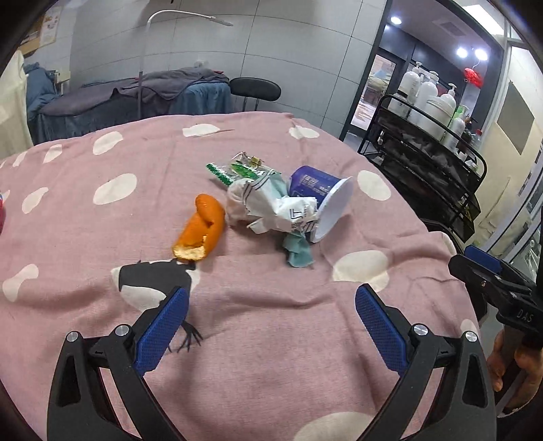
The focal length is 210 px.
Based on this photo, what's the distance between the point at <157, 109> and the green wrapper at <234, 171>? That's roughly 0.692 metres.
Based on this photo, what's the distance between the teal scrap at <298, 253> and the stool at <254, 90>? That's roughly 1.153 metres.
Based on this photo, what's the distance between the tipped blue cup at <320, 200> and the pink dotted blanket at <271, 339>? That's roughly 0.143 metres.
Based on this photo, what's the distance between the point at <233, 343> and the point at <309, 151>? That's roughly 0.299 metres.
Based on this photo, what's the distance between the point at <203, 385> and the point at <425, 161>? That's roughly 0.831 metres.
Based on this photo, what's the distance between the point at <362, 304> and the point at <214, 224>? That's roughly 0.123 metres.
